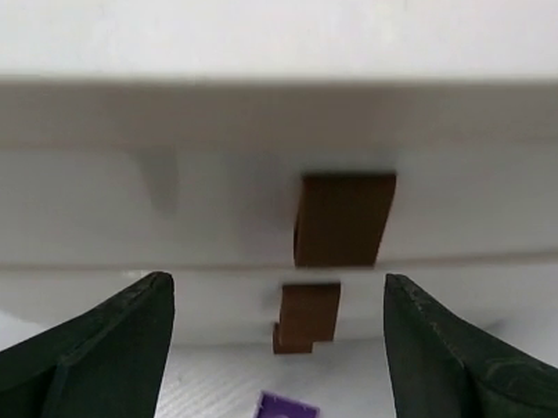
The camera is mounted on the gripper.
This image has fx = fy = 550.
the spot at (470, 330) or the spot at (89, 237) in front: the spot at (470, 330)
the spot at (87, 103) distance from the spot at (89, 237): 6.4 cm
camera-to-spot at (87, 103) distance: 9.1 cm
